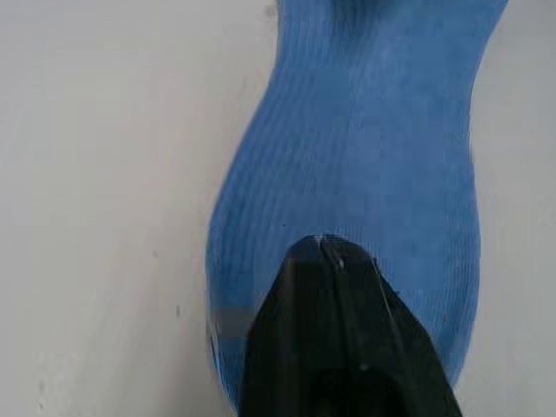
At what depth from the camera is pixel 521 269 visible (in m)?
0.12

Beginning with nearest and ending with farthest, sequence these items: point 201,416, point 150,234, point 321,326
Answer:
point 321,326 < point 201,416 < point 150,234

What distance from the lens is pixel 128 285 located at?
126 millimetres

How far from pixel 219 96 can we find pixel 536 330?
0.457 feet

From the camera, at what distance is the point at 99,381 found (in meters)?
0.11

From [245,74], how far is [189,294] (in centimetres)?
9.6

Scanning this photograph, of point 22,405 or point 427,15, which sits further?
point 427,15

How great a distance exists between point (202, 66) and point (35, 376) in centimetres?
13.1

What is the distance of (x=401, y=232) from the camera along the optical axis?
119 millimetres

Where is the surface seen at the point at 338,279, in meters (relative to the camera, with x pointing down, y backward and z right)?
(0.013, -0.071, 0.011)

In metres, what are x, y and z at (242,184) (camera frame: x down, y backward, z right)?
(-0.008, -0.128, -0.012)

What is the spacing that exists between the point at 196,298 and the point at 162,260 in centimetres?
1.8

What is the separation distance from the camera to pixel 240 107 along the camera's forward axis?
0.16m

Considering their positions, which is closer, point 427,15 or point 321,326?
point 321,326

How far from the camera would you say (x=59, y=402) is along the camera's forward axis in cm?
11.1

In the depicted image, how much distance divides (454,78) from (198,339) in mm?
134

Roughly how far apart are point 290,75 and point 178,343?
104mm

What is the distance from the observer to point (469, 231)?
4.87 inches

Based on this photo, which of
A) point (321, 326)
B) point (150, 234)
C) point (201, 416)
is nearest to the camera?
point (321, 326)

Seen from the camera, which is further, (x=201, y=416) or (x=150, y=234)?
(x=150, y=234)

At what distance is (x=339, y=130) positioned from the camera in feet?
0.44

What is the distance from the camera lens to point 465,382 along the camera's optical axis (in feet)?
0.35

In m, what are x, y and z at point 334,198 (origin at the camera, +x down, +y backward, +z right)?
(-0.003, -0.125, 0.018)
